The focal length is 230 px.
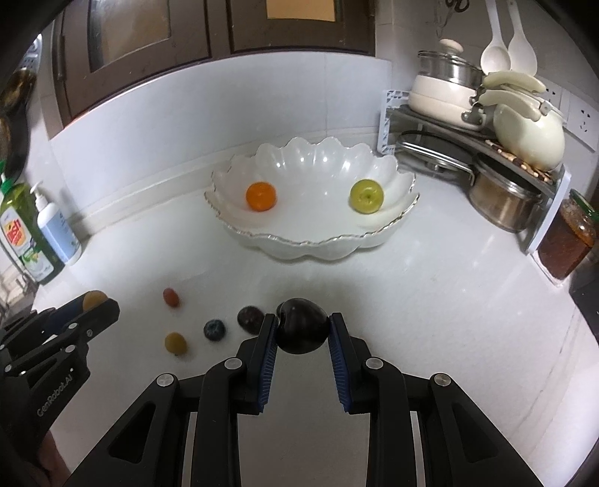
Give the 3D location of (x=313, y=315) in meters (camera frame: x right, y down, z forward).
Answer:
(0.005, 0.027, 0.108)

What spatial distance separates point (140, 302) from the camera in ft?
0.77

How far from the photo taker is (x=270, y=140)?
42.6cm

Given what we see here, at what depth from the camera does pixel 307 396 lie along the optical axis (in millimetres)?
167

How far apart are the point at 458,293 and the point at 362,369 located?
0.22 m

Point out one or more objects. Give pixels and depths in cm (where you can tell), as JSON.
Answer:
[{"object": "green apple", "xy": [366, 195], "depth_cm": 29.2}, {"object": "jar", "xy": [569, 239]}, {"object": "dark plum", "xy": [301, 325], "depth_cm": 10.4}, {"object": "pump bottle", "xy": [56, 228]}, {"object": "white scalloped bowl", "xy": [318, 244], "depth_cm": 20.0}, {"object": "kettle", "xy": [524, 135]}]

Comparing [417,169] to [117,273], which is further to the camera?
[417,169]

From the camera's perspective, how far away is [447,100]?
279 mm

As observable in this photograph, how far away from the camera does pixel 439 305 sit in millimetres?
218

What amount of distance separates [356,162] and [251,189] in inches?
7.21

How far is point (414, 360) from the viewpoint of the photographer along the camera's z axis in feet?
0.59

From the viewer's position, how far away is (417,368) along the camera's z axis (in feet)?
0.57

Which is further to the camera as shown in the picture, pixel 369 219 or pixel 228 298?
pixel 369 219

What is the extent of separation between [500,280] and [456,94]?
0.32 metres

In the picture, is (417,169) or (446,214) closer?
(446,214)

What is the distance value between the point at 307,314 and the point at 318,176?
323 millimetres

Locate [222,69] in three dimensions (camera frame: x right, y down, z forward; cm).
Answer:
(-14.2, -33.2, 29.0)

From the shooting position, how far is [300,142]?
380 millimetres
